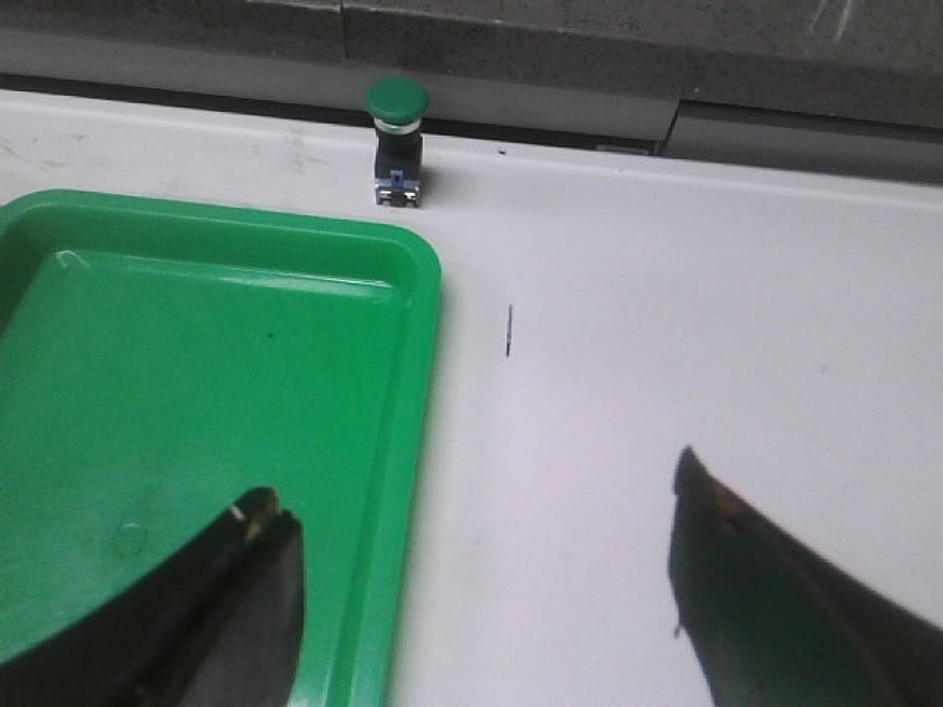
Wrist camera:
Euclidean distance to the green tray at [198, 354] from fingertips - 33.0 cm
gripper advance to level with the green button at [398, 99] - 35.9 cm
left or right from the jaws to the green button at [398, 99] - left
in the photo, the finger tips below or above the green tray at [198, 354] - below
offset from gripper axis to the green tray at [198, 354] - 15.6 cm to the left and 8.1 cm down
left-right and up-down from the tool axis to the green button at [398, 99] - 4.7 cm to the left and 5.1 cm up
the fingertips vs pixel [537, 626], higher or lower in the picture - higher
